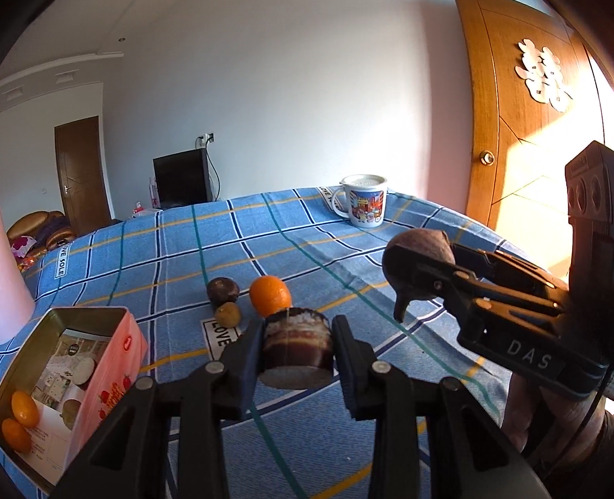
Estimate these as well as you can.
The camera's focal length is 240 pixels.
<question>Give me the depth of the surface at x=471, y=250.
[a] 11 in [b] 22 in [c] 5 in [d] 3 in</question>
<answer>[c] 5 in</answer>
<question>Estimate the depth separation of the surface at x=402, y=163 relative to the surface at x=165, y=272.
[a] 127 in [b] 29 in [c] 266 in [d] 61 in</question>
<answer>[b] 29 in</answer>
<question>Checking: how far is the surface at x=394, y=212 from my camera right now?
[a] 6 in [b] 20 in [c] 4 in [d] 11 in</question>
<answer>[b] 20 in</answer>
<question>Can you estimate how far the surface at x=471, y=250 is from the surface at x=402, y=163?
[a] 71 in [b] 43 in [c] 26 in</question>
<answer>[b] 43 in</answer>
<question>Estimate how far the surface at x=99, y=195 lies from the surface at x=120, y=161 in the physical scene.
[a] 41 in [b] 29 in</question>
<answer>[a] 41 in</answer>
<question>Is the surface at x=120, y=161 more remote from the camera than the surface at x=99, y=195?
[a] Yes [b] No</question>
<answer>[b] No</answer>
